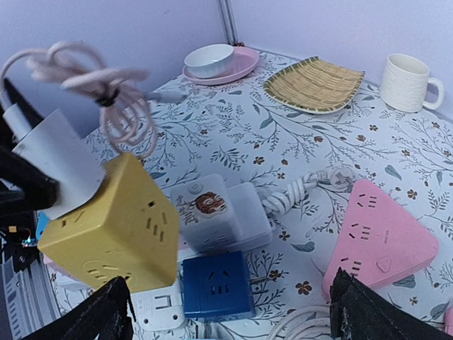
In this image, the small white charger block near <249, 223> sits on the gripper's right.
Measured along the approach axis, the fingertips are short of the small white charger block near <249, 223> by 0.15m.
